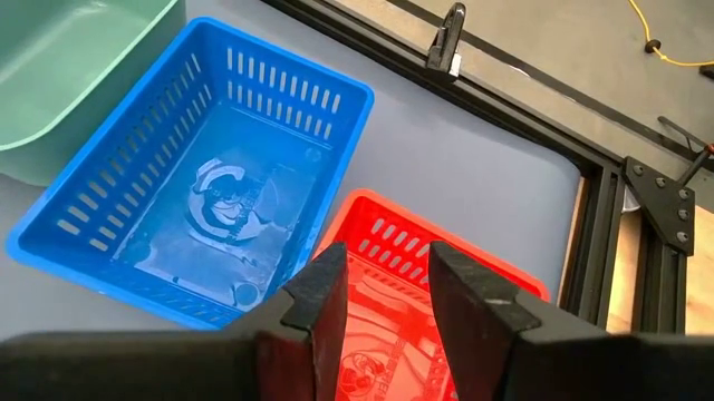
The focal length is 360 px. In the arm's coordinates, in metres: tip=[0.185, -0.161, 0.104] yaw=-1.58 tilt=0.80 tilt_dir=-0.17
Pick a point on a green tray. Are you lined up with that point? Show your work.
Green tray: pixel (80, 45)
Where the gripper would land if lowered straight down: (341, 310)
Error right in the picture ~ -0.182 m
Error up in the picture ~ 0.164 m
Picture right, in the arm's axes = (cos(yaw), sin(yaw)) = (cos(-1.58), sin(-1.58)) = (-0.009, -1.000)
Picture up, in the arm's axes = (-sin(yaw), cos(yaw)) = (1.000, -0.009)
Move = error right * picture right + error up * picture up = -0.182 * (-0.009, -1.000) + 0.164 * (1.000, -0.009) = (0.166, 0.181) m
Target = tip + move = (0.185, -0.161) + (0.166, 0.181) = (0.351, 0.020) m
Length of the move = sqrt(0.166**2 + 0.181**2) = 0.246 m
Lined up (within 0.02 m)? 0.246 >= 0.02, so no
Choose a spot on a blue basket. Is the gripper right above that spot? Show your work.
Blue basket: pixel (174, 221)
Where the gripper would land if lowered straight down: (341, 310)
Error right in the picture ~ -0.099 m
Error up in the picture ~ 0.047 m
Picture right, in the arm's axes = (cos(yaw), sin(yaw)) = (cos(-1.58), sin(-1.58)) = (-0.009, -1.000)
Picture up, in the arm's axes = (-sin(yaw), cos(yaw)) = (1.000, -0.009)
Move = error right * picture right + error up * picture up = -0.099 * (-0.009, -1.000) + 0.047 * (1.000, -0.009) = (0.048, 0.099) m
Target = tip + move = (0.185, -0.161) + (0.048, 0.099) = (0.233, -0.062) m
Length of the move = sqrt(0.048**2 + 0.099**2) = 0.110 m
Lined up (within 0.02 m)? 0.110 >= 0.02, so no
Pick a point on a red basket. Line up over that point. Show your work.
Red basket: pixel (393, 367)
Where the gripper would land if lowered straight down: (341, 310)
Error right in the picture ~ 0.030 m
Error up in the picture ~ -0.030 m
Picture right, in the arm's axes = (cos(yaw), sin(yaw)) = (cos(-1.58), sin(-1.58)) = (-0.009, -1.000)
Picture up, in the arm's axes = (-sin(yaw), cos(yaw)) = (1.000, -0.009)
Move = error right * picture right + error up * picture up = 0.030 * (-0.009, -1.000) + (-0.030) * (1.000, -0.009) = (-0.030, -0.030) m
Target = tip + move = (0.185, -0.161) + (-0.030, -0.030) = (0.155, -0.191) m
Length of the move = sqrt((-0.030)**2 + (-0.030)**2) = 0.042 m
Lined up before moving (within 0.02 m)? 0.042 >= 0.02, so no
